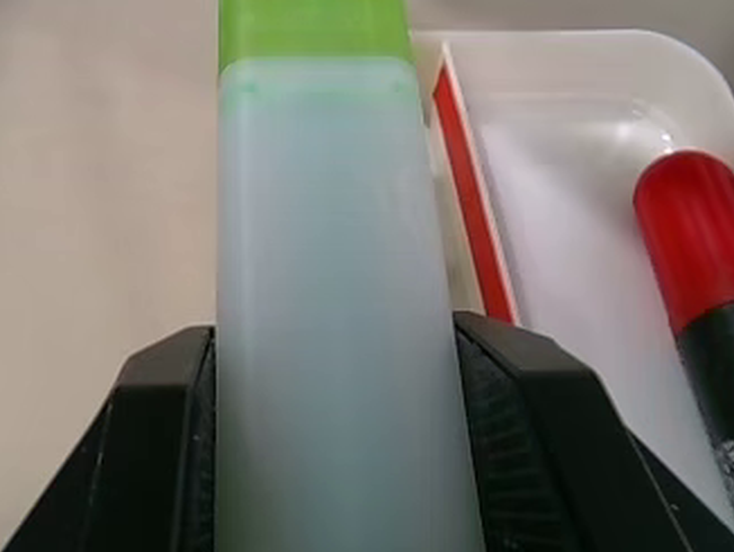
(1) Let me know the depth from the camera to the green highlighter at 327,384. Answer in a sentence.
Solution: The photo places the green highlighter at 327,384 at a depth of 0.088 m.
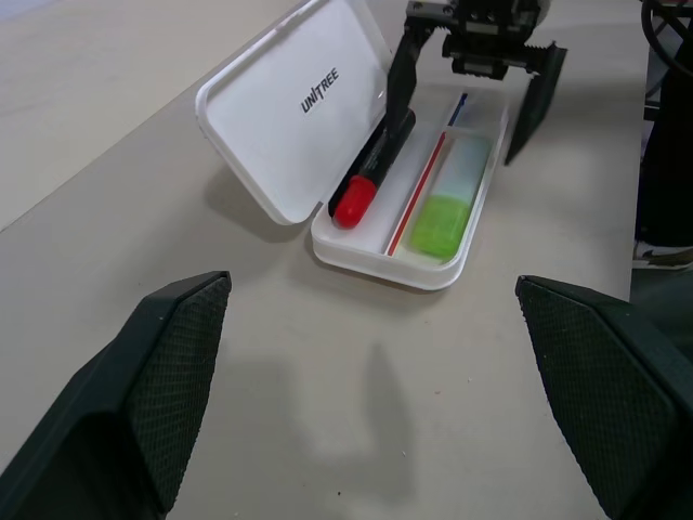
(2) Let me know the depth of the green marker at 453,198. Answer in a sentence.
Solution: The photo places the green marker at 453,198 at a depth of 0.256 m.
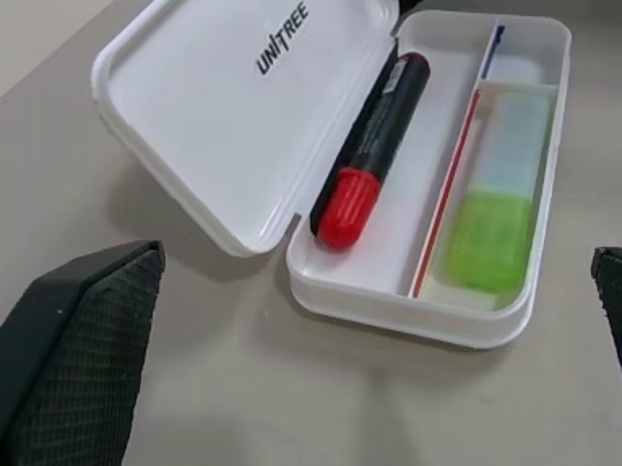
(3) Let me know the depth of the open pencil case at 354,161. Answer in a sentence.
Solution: The photo places the open pencil case at 354,161 at a depth of 0.260 m.
